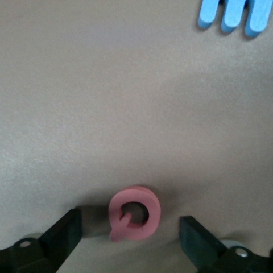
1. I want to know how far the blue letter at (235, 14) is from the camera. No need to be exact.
Its depth is about 5 inches.
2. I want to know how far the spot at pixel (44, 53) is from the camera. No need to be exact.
Its depth is about 6 inches.
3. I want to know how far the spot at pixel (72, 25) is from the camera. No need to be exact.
Its depth is about 5 inches.
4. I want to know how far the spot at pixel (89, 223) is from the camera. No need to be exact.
Its depth is about 6 inches.
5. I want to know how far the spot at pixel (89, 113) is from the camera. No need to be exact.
Its depth is about 5 inches.
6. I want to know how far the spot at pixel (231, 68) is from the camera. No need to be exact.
Its depth is about 5 inches.
